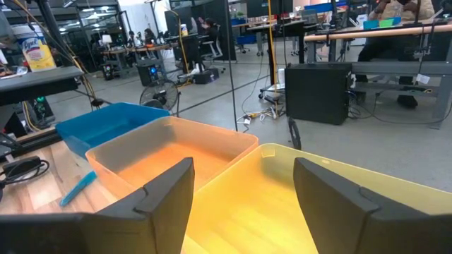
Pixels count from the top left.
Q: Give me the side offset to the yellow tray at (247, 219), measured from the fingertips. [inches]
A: right 0.8 in
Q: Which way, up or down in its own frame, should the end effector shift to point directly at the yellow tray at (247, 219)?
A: down
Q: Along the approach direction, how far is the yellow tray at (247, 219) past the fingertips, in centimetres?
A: approximately 14.1 cm
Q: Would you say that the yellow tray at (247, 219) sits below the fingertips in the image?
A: yes
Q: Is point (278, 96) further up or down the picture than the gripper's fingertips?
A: up
